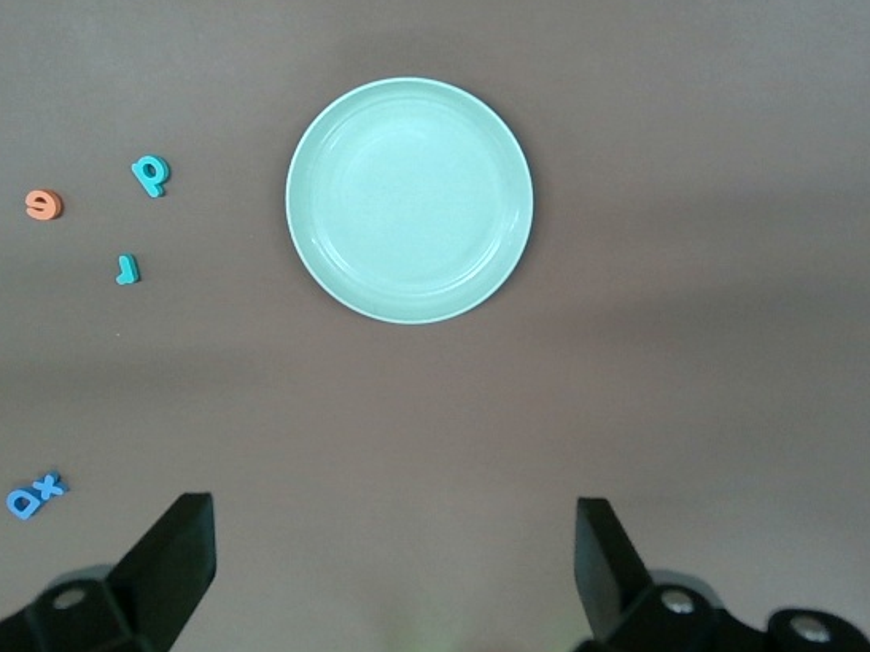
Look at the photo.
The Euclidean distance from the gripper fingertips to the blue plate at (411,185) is 0.375 meters.
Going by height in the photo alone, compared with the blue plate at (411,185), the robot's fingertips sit lower.
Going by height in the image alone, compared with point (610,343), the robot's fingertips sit lower.
